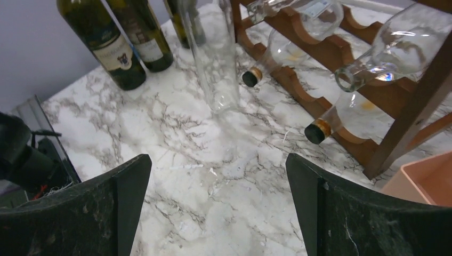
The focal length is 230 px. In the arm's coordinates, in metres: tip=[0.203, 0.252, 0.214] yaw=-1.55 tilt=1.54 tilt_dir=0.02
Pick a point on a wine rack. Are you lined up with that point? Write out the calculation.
Wine rack: at (409, 100)
Where the gripper would land, going straight down: (254, 236)
Gap right in the image ≈ 0.160 m
Gap up in the image ≈ 0.068 m
Image right, in the arm's axes = (cos(yaw), sin(yaw)) = (cos(-1.55), sin(-1.55)) = (0.021, -1.000)
Image up, in the arm's axes = (-sin(yaw), cos(yaw)) = (1.000, 0.021)
Move = gap right × image right + gap up × image up = 0.160 × (0.021, -1.000) + 0.068 × (1.000, 0.021) = (0.071, -0.159) m
New position = tip + move = (0.203, 0.252) + (0.071, -0.159) = (0.274, 0.093) m
Distance to move = √(0.071² + (-0.159)²) = 0.174 m
Lined up (within 0.02 m)? 0.174 ≥ 0.02, so no
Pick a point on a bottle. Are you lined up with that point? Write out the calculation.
Bottle: at (85, 15)
Where the gripper would land, going straight down: (254, 236)
Gap right in the image ≈ -0.250 m
Gap up in the image ≈ 0.330 m
Image right, in the arm's axes = (cos(yaw), sin(yaw)) = (cos(-1.55), sin(-1.55)) = (0.021, -1.000)
Image up, in the arm's axes = (-sin(yaw), cos(yaw)) = (1.000, 0.021)
Move = gap right × image right + gap up × image up = -0.250 × (0.021, -1.000) + 0.330 × (1.000, 0.021) = (0.325, 0.257) m
New position = tip + move = (0.203, 0.252) + (0.325, 0.257) = (0.528, 0.509) m
Distance to move = √(0.325² + 0.257²) = 0.414 m
Lined up (within 0.02 m)? 0.414 ≥ 0.02, so no
